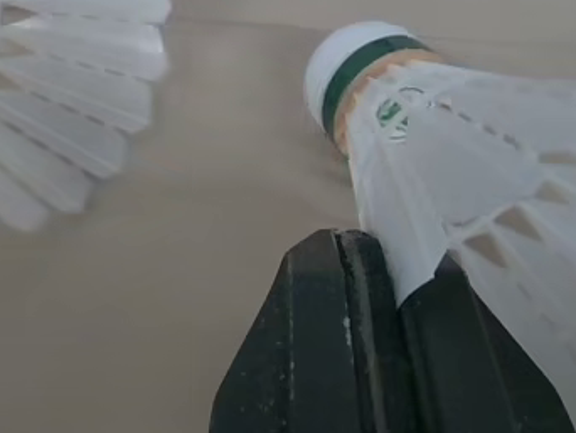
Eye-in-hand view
Out of pixel (0, 96) and pixel (364, 322), the one further from the camera is pixel (0, 96).
Looking at pixel (51, 78) and pixel (521, 374), the one further back is pixel (51, 78).
Comparing pixel (309, 288) with pixel (373, 29), the nearer to the camera is pixel (309, 288).
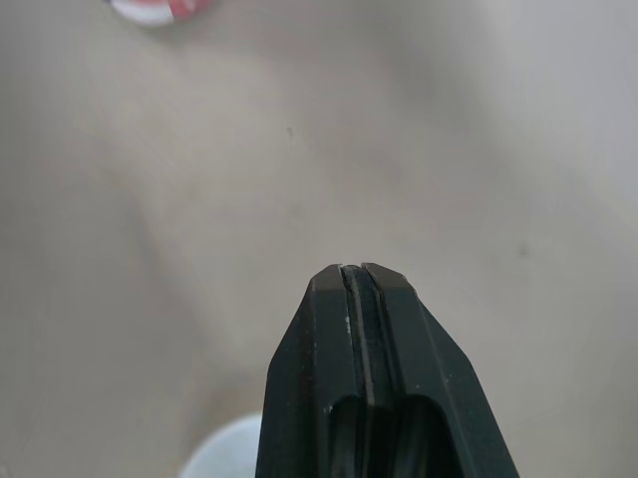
Out of pixel (125, 229) and pixel (376, 349), the one further from the camera is pixel (125, 229).
Looking at pixel (156, 134) and pixel (354, 270), the one further back is pixel (156, 134).
Comparing pixel (188, 178) with pixel (365, 267), the nearer to the camera is pixel (365, 267).
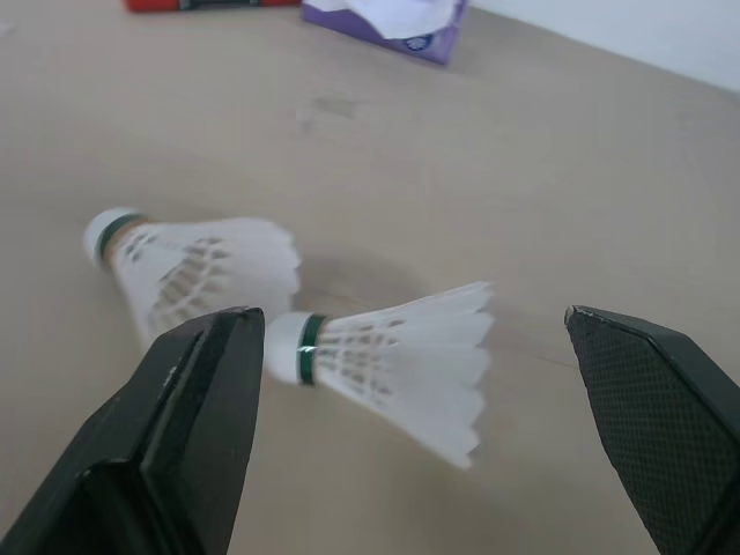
Out of pixel (681, 423) and pixel (304, 135), the one further from the camera is pixel (304, 135).
Looking at pixel (356, 402) and pixel (168, 364), the one further back is pixel (356, 402).
Comparing pixel (342, 41) with pixel (347, 330), the nearer to the camera is pixel (347, 330).
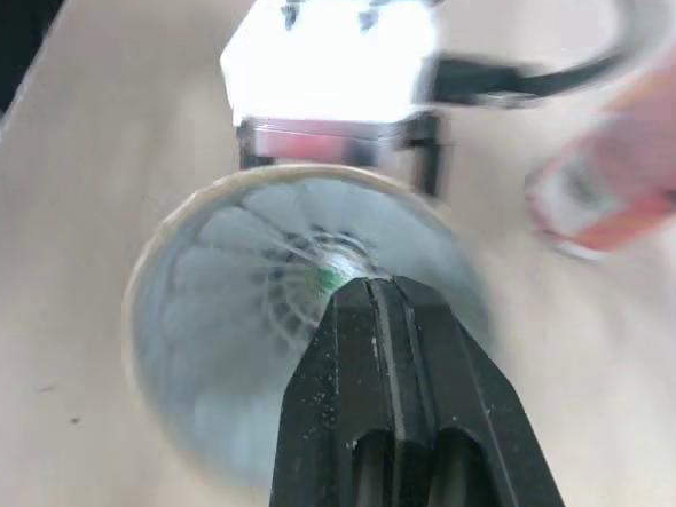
Out of pixel (328, 247) and pixel (395, 339), the one further from the camera is pixel (328, 247).
Looking at pixel (353, 291) and pixel (540, 205), the one further back is pixel (540, 205).
Comparing pixel (301, 87) with pixel (321, 363), the nearer to the camera is pixel (321, 363).
